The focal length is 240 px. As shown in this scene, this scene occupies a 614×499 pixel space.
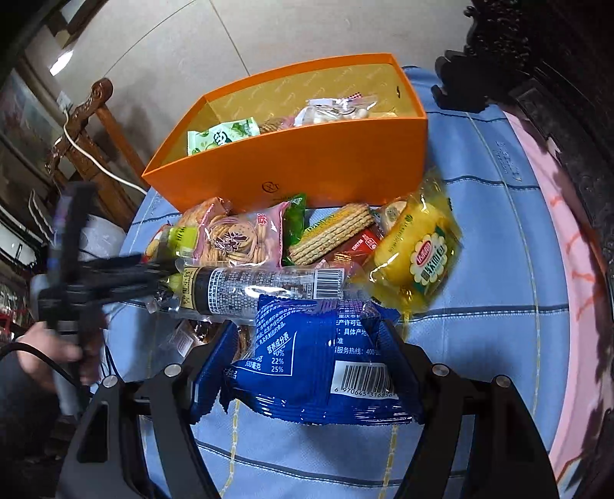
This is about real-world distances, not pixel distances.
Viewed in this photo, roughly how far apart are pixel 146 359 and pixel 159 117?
631 mm

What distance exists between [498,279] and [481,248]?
0.128ft

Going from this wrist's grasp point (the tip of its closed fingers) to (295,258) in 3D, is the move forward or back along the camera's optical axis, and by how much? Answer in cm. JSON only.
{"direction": "forward", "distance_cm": 8.6}

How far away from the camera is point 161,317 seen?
28.0cm

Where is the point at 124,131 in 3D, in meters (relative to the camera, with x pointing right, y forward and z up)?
(-0.609, 0.512, 0.433)

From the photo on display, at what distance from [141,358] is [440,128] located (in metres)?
0.58

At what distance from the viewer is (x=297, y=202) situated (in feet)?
0.80

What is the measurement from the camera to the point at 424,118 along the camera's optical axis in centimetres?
14.5

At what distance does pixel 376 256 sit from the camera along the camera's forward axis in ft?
0.56

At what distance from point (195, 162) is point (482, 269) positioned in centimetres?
32.2

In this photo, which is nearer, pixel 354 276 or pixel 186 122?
pixel 354 276

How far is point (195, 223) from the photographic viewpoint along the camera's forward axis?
241 millimetres

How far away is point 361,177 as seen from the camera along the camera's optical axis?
0.22 metres

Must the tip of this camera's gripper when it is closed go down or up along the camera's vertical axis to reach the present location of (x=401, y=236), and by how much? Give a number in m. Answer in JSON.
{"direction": "up", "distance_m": 0.055}

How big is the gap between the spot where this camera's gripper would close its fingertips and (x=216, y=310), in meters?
0.10

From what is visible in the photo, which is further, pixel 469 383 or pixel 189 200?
pixel 189 200

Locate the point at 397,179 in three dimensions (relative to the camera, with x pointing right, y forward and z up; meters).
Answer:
(0.090, 0.214, 0.082)

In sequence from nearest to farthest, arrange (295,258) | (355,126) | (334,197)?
(355,126) < (295,258) < (334,197)

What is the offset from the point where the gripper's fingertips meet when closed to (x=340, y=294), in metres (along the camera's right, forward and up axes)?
(0.023, 0.043, 0.012)

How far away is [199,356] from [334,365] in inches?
2.12

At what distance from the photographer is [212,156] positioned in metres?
0.21

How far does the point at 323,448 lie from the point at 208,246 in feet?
0.73

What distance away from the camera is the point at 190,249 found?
223 mm

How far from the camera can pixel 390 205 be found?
0.746ft

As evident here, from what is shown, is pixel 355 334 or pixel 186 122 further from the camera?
pixel 186 122

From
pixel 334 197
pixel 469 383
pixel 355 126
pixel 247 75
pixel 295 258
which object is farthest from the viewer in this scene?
pixel 247 75

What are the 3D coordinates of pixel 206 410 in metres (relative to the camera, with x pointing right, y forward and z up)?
(-0.035, 0.064, -0.052)
